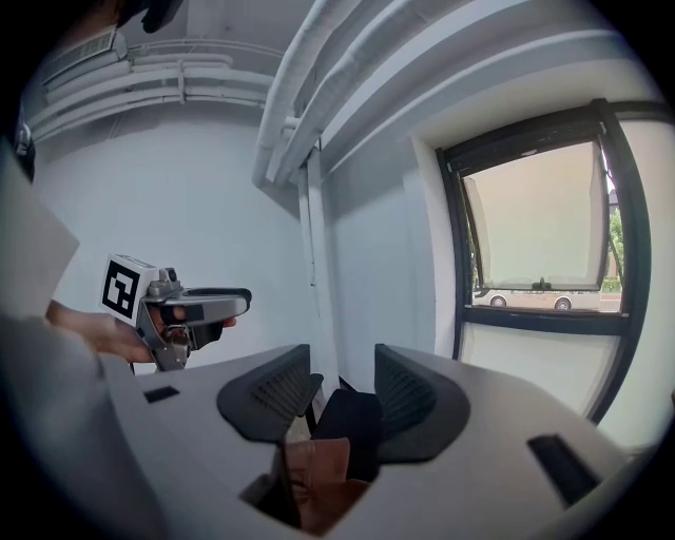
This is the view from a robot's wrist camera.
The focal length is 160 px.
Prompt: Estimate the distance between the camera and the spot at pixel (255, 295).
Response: Approximately 123 cm.

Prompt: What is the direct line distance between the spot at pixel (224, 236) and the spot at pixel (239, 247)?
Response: Approximately 16 cm.

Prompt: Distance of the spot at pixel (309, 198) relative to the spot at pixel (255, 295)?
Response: Approximately 88 cm.

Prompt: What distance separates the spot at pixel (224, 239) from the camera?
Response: Approximately 111 cm.

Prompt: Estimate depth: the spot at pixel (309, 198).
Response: Approximately 101 cm.

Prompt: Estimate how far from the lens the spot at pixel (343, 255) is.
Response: Approximately 117 cm.

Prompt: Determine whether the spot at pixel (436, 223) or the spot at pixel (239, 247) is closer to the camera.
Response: The spot at pixel (436, 223).

